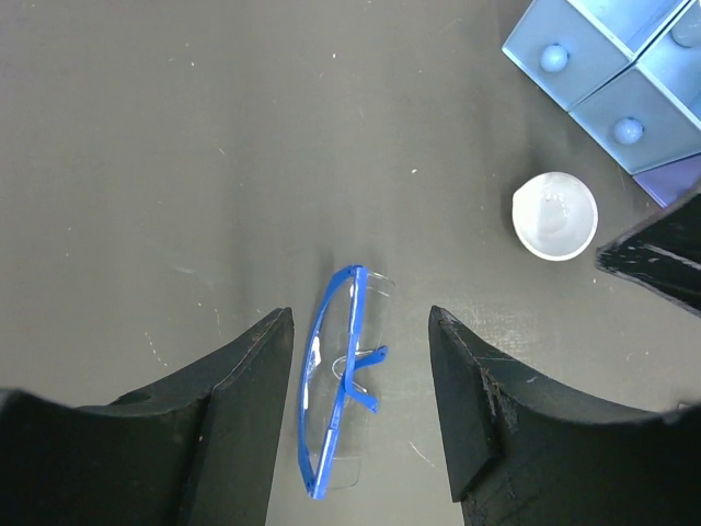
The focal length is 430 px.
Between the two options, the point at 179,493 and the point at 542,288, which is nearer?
the point at 179,493

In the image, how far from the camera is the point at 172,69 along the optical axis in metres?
0.313

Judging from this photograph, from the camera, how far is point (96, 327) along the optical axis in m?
0.301

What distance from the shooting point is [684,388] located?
13.54 inches

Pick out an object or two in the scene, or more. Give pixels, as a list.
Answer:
- glasses (333, 384)

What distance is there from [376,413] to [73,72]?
33.3cm

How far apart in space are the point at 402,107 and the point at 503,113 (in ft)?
0.266

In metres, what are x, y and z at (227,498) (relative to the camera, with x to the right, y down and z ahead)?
(-0.024, 0.044, 0.080)

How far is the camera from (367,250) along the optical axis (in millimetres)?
323

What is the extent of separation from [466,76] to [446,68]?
17 millimetres

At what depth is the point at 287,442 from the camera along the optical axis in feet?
1.022

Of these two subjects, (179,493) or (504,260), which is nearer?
(179,493)

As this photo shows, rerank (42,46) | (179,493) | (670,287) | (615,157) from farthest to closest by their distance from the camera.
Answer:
(615,157)
(42,46)
(670,287)
(179,493)

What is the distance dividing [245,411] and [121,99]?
0.996 feet

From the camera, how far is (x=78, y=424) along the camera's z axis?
43 mm

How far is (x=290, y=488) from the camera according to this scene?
1.020 feet

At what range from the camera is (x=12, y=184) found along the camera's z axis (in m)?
0.299

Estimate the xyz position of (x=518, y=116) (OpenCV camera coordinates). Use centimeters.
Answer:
(12.9, -11.7, 33.8)
